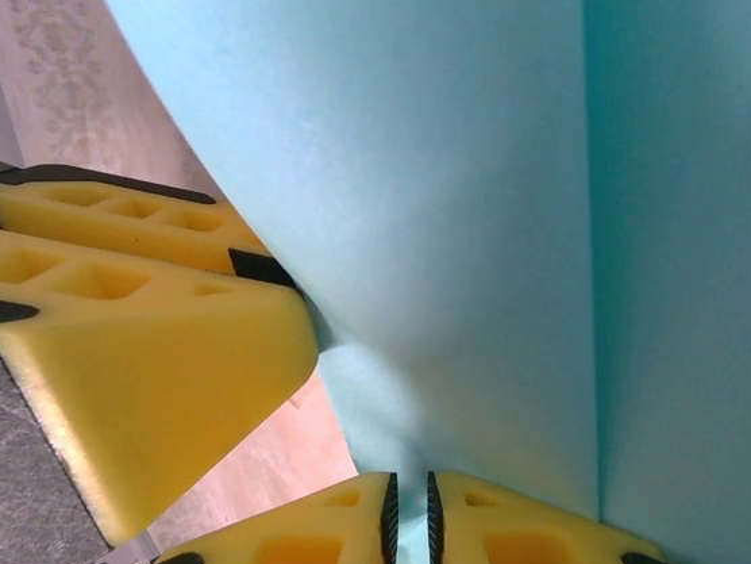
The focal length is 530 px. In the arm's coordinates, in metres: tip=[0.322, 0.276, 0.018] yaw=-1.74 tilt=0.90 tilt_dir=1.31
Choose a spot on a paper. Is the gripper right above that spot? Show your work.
Paper: pixel (519, 237)
Where the gripper would land: (430, 488)
Offset right in the picture ≈ 0.017 m
Offset up in the picture ≈ 0.051 m
Picture right, in the arm's axes = (cos(yaw), sin(yaw)) = (cos(-1.74), sin(-1.74)) = (-0.168, -0.986)
Picture up, in the arm's axes = (-sin(yaw), cos(yaw)) = (0.986, -0.168)
Move = offset right * picture right + offset up * picture up = 0.017 * (-0.168, -0.986) + 0.051 * (0.986, -0.168) = (0.047, -0.025) m
Goal = tip + move = (0.322, 0.276) + (0.047, -0.025) = (0.369, 0.251) m
Length of the move = sqrt(0.047^2 + (-0.025)^2) = 0.053 m
Lined up (within 0.02 m)? 0.053 >= 0.02, so no
